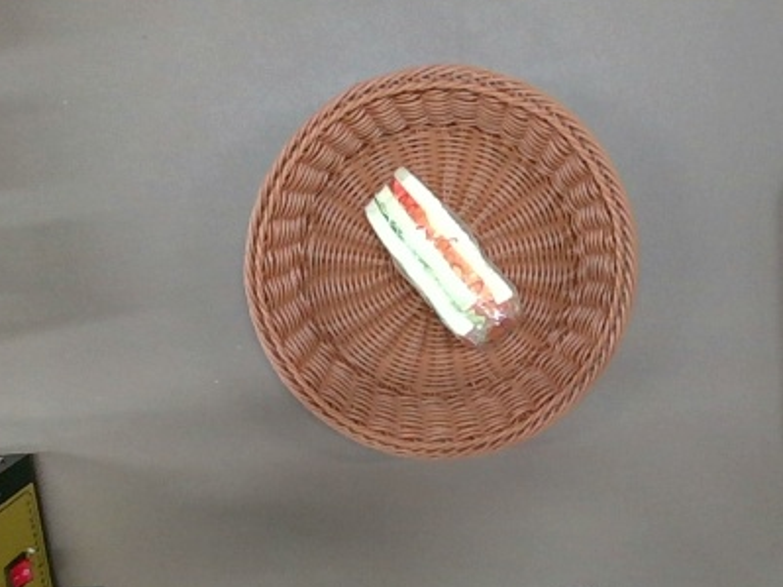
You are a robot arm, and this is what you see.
If the length of the round reddish-brown wicker basket at (295, 269) is found by multiplying the length of the sandwich by some factor, would a factor bigger than 1 be wrong?
=> no
Which of the sandwich or the round reddish-brown wicker basket at (295, 269) would leave more free room in a box after being packed?
=> the sandwich
